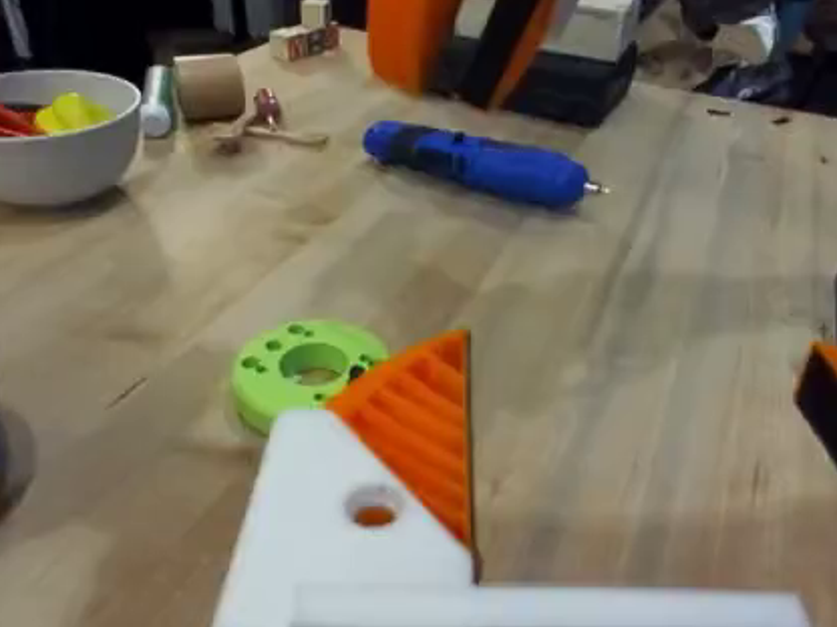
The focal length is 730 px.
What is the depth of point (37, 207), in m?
0.57
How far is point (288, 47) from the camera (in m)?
0.89
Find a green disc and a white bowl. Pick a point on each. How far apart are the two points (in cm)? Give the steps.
Green disc: pixel (302, 360), depth ≈ 42.6 cm
White bowl: pixel (43, 169), depth ≈ 51.9 cm
Difference in the image plane ≈ 24.3 cm
Depth difference = 51.9 - 42.6 = 9.3 cm
Distance = √(difference in the image plane² + depth difference²) = √(24.3² + 9.3²) = 26.0 cm
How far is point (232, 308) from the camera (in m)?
0.48
